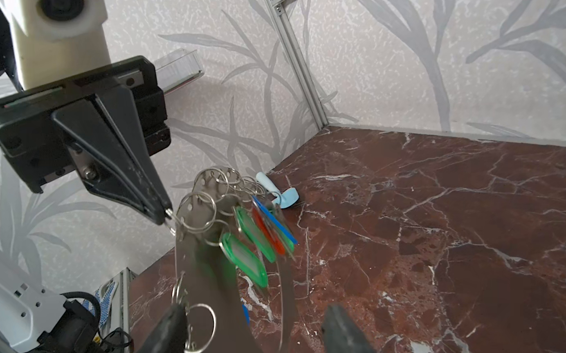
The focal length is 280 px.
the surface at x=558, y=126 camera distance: 49.3 cm
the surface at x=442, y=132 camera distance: 64.9 cm
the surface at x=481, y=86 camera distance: 53.8 cm
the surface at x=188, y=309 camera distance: 13.6 cm
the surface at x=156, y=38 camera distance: 65.9 cm
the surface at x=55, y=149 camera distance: 15.7 cm
